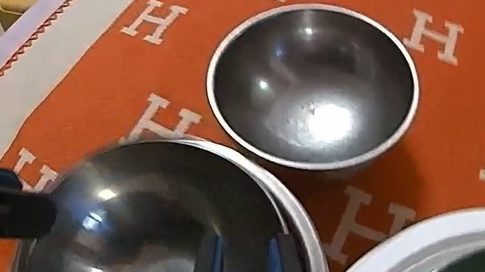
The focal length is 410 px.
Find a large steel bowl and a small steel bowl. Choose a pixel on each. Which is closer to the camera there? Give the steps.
Large steel bowl: pixel (136, 209), depth ≈ 18.0 cm
Small steel bowl: pixel (311, 88), depth ≈ 23.0 cm
Compare the depths: 18.0 < 23.0
Closer to the camera: large steel bowl
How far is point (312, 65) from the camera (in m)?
0.232
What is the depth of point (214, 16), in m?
0.327
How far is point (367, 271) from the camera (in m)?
0.189
